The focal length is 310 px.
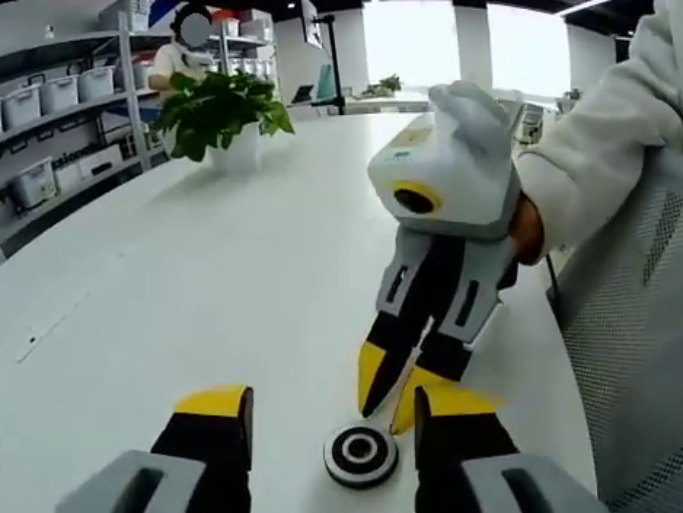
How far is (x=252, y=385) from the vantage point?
8.64 inches

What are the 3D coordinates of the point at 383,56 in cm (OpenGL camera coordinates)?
(73.3, 356.7, -462.0)

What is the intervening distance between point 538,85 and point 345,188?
19.146ft

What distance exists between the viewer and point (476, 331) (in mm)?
154

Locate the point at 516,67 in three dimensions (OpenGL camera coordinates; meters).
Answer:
(3.110, 3.367, -4.086)

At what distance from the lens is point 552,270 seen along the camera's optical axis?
260mm

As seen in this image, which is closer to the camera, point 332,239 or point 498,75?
point 332,239

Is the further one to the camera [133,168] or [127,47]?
[133,168]

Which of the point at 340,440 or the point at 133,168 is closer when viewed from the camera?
the point at 340,440

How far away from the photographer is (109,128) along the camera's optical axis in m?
1.959

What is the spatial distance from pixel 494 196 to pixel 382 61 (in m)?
5.732

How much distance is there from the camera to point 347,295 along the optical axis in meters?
0.307

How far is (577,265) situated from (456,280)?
17.4cm

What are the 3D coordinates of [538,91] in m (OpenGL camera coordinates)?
(3.580, 3.012, -4.179)

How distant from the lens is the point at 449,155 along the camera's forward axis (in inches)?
5.14

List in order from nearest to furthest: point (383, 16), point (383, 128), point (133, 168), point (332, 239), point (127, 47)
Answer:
point (332, 239) → point (383, 128) → point (127, 47) → point (133, 168) → point (383, 16)

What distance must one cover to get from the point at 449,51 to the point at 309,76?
2575 millimetres

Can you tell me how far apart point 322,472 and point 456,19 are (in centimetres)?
608.0

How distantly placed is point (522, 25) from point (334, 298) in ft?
20.349

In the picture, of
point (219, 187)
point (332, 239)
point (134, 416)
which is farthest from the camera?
point (219, 187)

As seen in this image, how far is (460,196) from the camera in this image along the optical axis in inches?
5.54

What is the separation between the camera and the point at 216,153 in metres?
0.735

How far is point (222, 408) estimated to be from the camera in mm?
88
